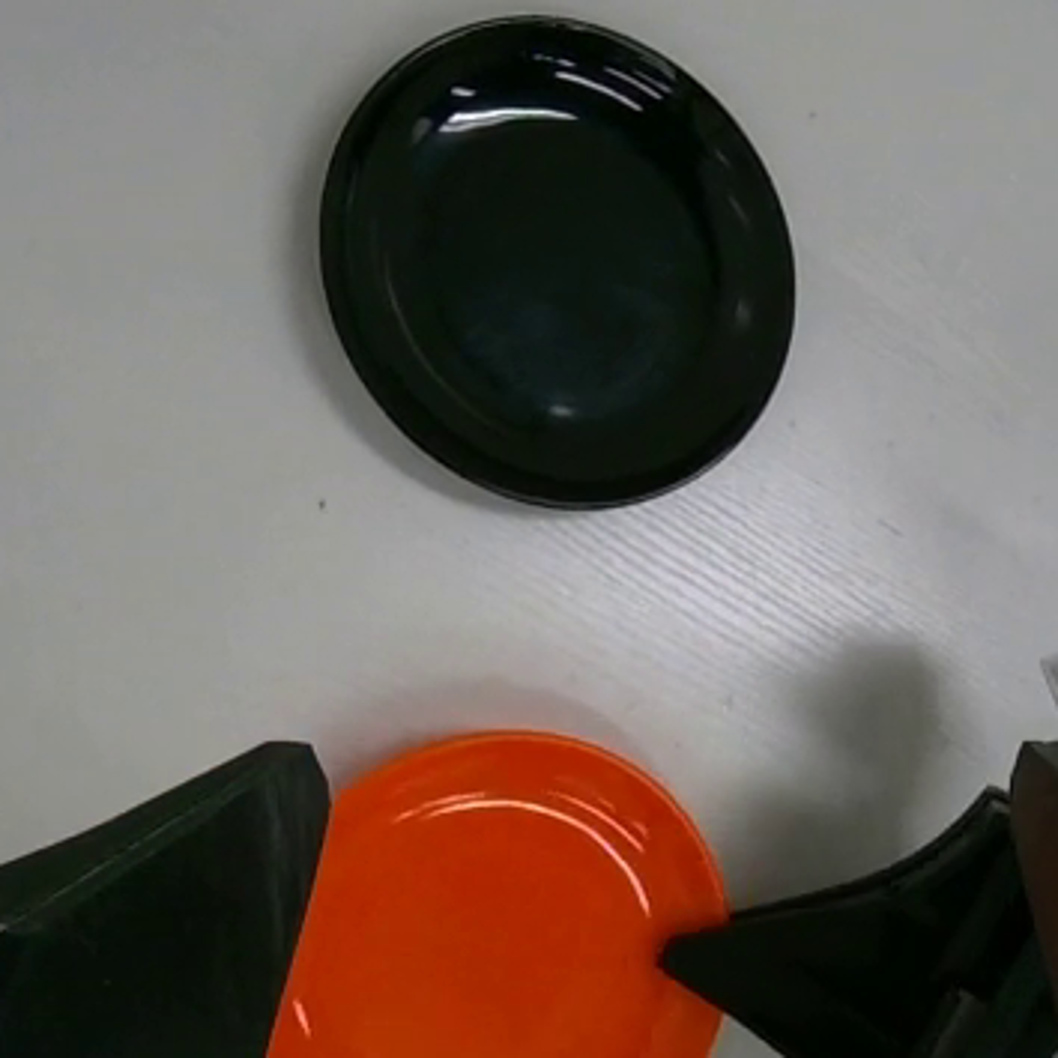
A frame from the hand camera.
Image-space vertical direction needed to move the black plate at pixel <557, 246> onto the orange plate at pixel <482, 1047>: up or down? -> down
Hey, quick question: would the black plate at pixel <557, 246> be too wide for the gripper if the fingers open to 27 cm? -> no
